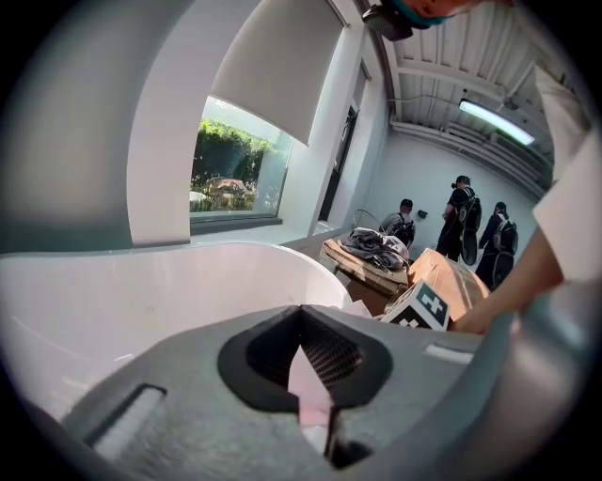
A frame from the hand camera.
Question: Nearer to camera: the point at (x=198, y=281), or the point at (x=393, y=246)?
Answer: The point at (x=198, y=281).

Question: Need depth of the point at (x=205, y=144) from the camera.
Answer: About 23.7 in.

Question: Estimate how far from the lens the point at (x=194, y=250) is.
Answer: About 16.5 in.

